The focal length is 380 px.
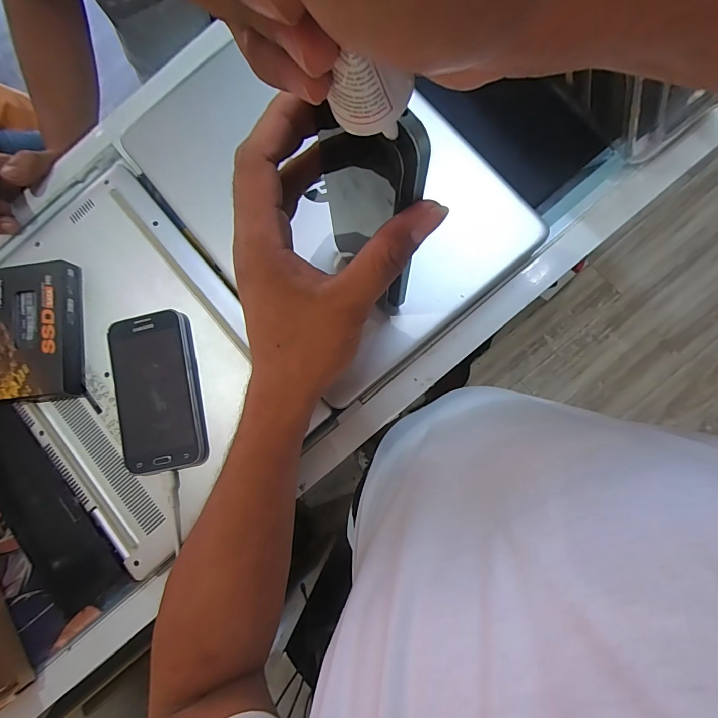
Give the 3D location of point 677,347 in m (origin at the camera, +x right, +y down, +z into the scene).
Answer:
(1.083, -0.028, 1.320)

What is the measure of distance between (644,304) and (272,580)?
154.7 cm

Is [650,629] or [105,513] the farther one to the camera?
[105,513]

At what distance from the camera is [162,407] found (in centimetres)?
30.5

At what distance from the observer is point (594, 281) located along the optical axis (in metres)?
1.369

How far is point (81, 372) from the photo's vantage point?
0.319 m

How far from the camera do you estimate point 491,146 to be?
0.324m

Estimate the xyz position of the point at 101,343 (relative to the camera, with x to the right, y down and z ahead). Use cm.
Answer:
(-22.1, -1.1, 32.1)

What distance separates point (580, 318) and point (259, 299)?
4.658 ft

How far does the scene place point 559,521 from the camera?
0.557 ft

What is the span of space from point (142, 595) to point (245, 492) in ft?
0.590

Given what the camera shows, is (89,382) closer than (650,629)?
No

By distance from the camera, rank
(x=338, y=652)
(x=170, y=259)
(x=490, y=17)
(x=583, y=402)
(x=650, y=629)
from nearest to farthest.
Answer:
(x=490, y=17) < (x=650, y=629) < (x=338, y=652) < (x=170, y=259) < (x=583, y=402)

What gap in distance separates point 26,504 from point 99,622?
0.419 feet

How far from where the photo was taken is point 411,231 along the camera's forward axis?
0.179m

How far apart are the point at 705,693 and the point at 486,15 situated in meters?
0.175

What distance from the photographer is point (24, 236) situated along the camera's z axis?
0.370 metres

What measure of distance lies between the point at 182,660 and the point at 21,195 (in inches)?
17.46

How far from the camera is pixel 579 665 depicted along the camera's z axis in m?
0.124

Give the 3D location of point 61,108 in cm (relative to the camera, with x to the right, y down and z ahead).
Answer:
(-34.0, -28.3, 44.4)

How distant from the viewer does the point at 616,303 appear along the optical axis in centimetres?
135.1

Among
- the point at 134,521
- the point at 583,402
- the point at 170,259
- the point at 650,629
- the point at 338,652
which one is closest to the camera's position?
the point at 650,629

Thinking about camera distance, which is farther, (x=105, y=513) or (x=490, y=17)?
(x=105, y=513)
